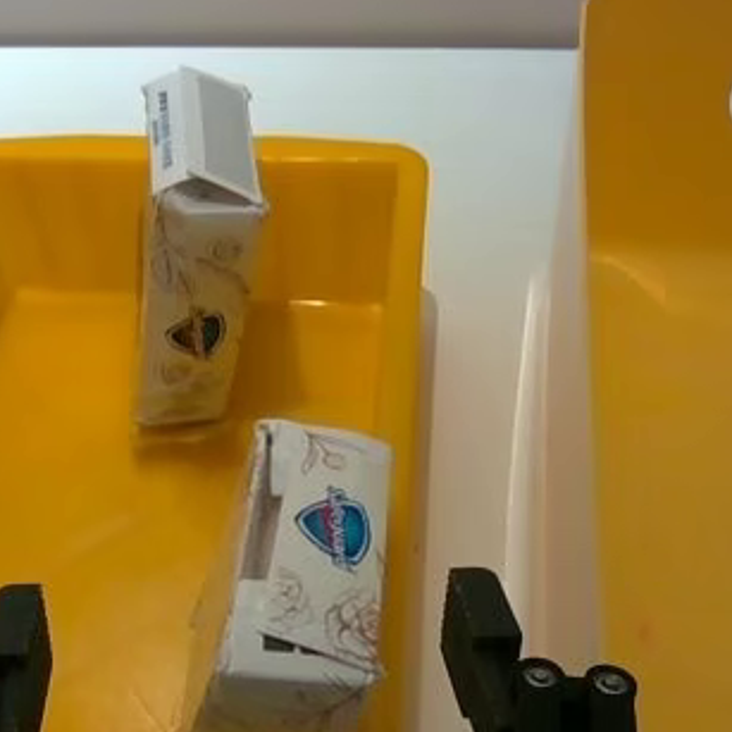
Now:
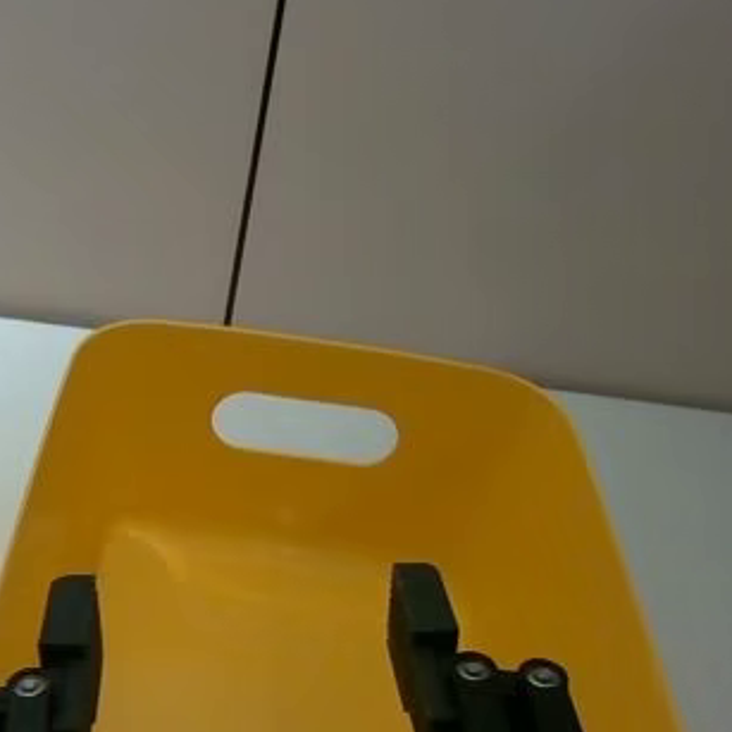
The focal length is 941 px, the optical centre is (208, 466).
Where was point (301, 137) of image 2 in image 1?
out of view
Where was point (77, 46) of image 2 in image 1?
out of view
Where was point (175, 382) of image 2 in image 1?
[700, 44]
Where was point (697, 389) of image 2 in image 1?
out of view
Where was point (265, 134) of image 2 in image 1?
out of view
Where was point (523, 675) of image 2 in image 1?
on the gripper
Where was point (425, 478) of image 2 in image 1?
out of view
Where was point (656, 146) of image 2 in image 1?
out of view
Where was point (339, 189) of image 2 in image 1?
out of view
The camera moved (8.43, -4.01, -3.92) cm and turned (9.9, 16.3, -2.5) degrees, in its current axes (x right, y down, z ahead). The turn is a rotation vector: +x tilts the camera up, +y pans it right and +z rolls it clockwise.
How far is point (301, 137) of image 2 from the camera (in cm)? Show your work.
Same point in image 1: out of view, so can't triangulate
Depth by eye ≈ 47.1 cm
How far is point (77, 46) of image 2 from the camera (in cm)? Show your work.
Same point in image 1: out of view, so can't triangulate
Depth by eye ≈ 44.1 cm
